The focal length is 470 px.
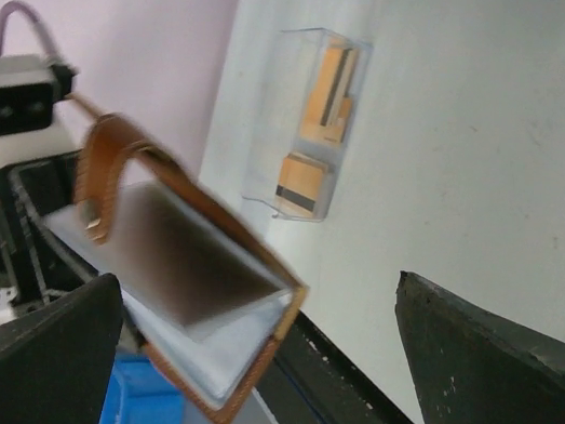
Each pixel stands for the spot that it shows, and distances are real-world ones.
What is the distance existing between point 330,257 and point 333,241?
1.8 centimetres

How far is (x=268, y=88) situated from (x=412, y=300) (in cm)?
57.9

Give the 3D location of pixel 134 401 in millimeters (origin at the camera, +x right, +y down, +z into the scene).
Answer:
(-249, 318, 759)

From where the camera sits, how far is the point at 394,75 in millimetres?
456

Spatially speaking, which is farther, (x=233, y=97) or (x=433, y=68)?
(x=233, y=97)

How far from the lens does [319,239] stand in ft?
1.748

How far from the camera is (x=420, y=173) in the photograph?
41.4cm

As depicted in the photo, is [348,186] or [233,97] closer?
[348,186]

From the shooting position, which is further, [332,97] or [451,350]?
[332,97]

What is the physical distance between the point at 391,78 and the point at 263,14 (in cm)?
33.4

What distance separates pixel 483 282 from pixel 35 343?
33.0cm

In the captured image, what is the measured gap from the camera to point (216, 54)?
2.853 feet

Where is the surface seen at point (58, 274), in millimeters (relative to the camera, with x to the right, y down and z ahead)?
(-137, 38, 276)

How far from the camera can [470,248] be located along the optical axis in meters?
0.364

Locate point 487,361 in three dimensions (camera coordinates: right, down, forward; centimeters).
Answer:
(3.9, 2.9, 9.0)

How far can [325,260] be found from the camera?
518mm

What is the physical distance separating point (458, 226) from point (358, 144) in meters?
0.154

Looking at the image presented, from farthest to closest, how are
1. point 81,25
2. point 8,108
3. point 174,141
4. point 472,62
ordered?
point 174,141 > point 81,25 > point 472,62 > point 8,108

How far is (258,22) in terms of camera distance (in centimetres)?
72.4

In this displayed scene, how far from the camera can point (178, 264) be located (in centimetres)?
19.2

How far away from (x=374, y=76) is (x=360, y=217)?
0.145 m

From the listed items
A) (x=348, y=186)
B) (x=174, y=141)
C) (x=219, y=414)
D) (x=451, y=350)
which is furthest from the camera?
(x=174, y=141)

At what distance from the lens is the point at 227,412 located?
0.214 m
